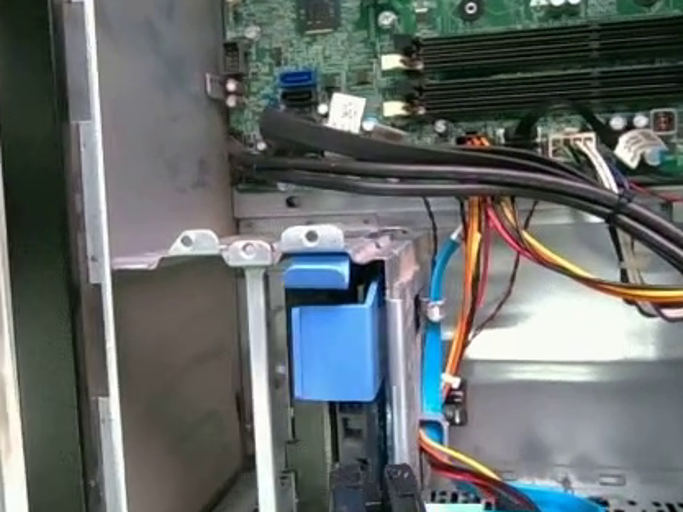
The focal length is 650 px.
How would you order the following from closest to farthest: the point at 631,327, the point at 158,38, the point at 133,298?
the point at 133,298
the point at 158,38
the point at 631,327

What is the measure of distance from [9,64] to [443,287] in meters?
0.174

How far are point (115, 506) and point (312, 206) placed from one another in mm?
182

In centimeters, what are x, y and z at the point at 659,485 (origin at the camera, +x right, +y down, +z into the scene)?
(15.2, 11.0, 31.2)

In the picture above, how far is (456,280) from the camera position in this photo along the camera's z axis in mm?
270

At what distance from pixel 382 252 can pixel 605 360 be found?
17.4cm

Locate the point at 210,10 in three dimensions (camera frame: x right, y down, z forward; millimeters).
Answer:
(-63, -119, 308)

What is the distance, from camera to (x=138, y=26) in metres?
0.245

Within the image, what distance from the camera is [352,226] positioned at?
319 millimetres

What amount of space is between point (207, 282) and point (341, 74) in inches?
4.63

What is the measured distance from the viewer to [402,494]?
0.139 metres

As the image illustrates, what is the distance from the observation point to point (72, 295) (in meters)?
0.174

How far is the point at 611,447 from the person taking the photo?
316 mm

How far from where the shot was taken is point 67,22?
170 mm

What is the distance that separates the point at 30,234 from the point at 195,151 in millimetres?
127

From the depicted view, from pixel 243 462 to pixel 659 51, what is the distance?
0.275m

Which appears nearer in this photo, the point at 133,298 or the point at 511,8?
the point at 133,298

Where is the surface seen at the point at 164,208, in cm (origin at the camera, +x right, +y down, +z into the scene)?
(-7.3, -2.0, 26.5)

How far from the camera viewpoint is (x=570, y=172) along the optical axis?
0.789 feet

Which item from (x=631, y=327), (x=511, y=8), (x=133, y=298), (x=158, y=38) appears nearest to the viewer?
(x=133, y=298)

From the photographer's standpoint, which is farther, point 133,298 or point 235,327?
point 235,327

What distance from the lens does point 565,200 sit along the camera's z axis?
0.238m

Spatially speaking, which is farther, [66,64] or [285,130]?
[285,130]
